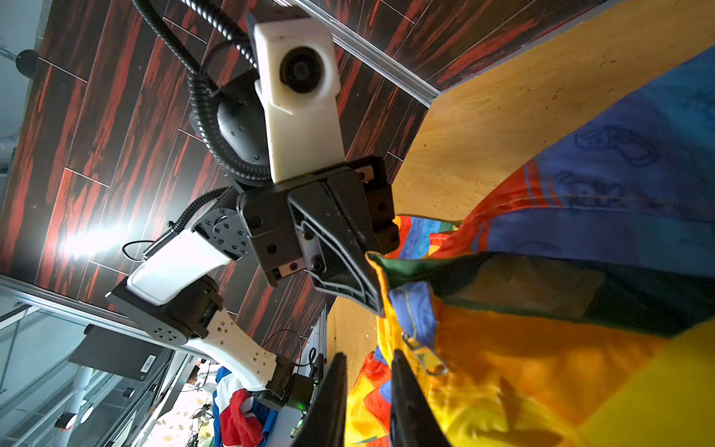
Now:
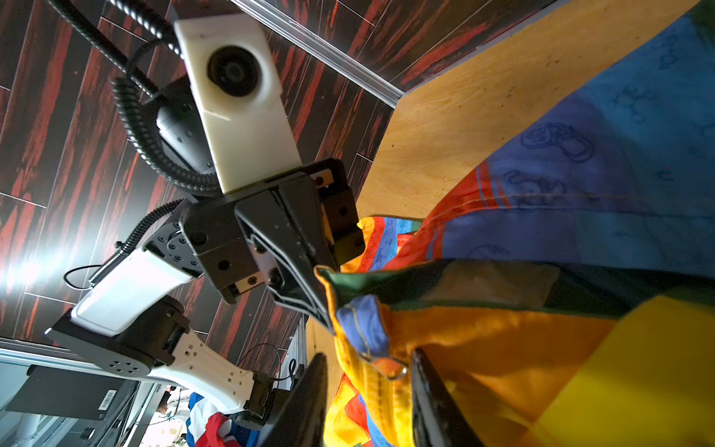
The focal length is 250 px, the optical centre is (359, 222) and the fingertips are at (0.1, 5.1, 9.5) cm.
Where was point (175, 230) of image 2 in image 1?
[221, 215]
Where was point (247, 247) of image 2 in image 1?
[294, 234]
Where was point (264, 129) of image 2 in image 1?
[318, 124]
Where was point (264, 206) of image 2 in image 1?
[315, 195]
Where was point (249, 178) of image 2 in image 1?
[298, 170]
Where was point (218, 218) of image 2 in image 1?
[271, 204]
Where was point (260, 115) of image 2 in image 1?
[318, 111]
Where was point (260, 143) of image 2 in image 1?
[313, 137]
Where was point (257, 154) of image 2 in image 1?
[309, 147]
